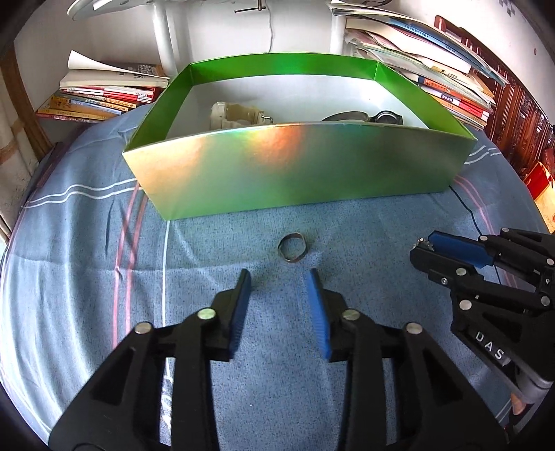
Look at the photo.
Is it pixel (360,262) or pixel (245,122) that's closer to the camera?
Answer: pixel (360,262)
What's the camera depth reading for pixel (278,172), in cm?
Answer: 13 centimetres
Tell me the distance from the camera to pixel (331,115). In cm, please.
Answer: 25 centimetres
does pixel (166,184) sit further than 20 centimetres away from the lens
Reply YES or NO.
Answer: NO
What's the distance to pixel (311,186) from the camera position, in cm?
Answer: 15 centimetres
Give the depth of pixel (328,54) relative to the camera. In cm, please.
Answer: 22 centimetres
